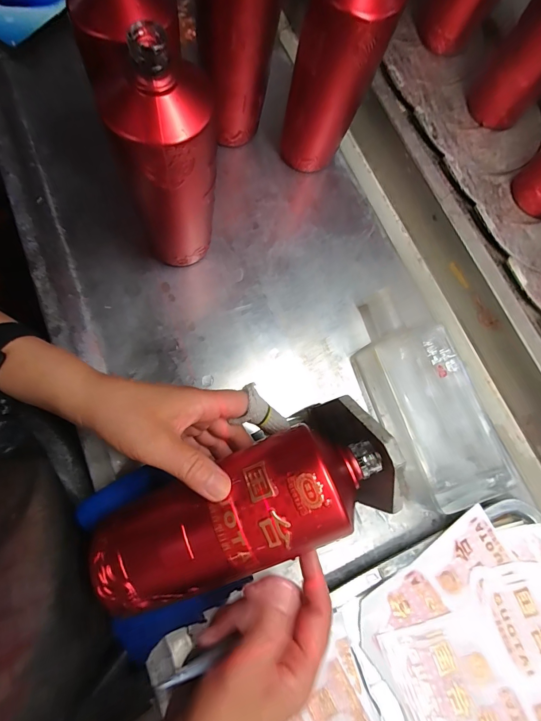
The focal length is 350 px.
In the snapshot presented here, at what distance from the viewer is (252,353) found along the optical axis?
38.9cm

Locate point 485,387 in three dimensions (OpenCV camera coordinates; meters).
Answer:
(0.260, 0.030, 0.459)

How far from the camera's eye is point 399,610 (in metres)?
0.35

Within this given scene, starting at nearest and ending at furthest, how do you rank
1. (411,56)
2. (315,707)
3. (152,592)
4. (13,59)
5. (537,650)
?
(152,592)
(315,707)
(537,650)
(13,59)
(411,56)

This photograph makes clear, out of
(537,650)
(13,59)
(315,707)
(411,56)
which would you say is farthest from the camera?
(411,56)

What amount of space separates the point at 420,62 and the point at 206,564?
68.2 centimetres

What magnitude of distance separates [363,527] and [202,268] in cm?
32.6

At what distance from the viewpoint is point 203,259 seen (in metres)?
0.40

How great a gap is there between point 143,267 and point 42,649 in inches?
13.27

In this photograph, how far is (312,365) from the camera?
15.64 inches

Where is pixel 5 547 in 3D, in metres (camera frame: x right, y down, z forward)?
(-0.184, 0.128, 0.229)

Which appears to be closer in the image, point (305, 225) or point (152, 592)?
point (152, 592)

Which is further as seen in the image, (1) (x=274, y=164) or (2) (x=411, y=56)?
(2) (x=411, y=56)

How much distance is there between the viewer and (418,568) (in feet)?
1.16

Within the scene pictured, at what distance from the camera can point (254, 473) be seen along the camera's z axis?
0.24 metres

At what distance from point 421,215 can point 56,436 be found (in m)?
0.51

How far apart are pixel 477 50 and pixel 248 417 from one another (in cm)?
62.3

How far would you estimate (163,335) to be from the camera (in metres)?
0.37

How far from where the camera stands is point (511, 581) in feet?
1.22

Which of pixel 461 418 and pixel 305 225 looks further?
pixel 305 225

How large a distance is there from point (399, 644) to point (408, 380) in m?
0.24

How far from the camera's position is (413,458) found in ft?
1.17

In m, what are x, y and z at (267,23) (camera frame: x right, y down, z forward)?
(-0.006, -0.333, 0.333)
